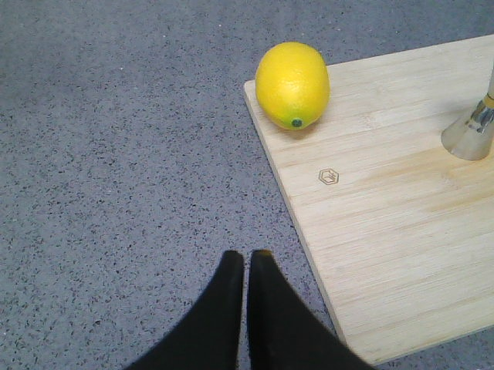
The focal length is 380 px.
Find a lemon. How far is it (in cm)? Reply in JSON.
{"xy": [292, 79], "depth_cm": 30.9}
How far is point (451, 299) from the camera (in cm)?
26.1
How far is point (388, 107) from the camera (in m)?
0.370
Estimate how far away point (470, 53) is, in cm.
42.2
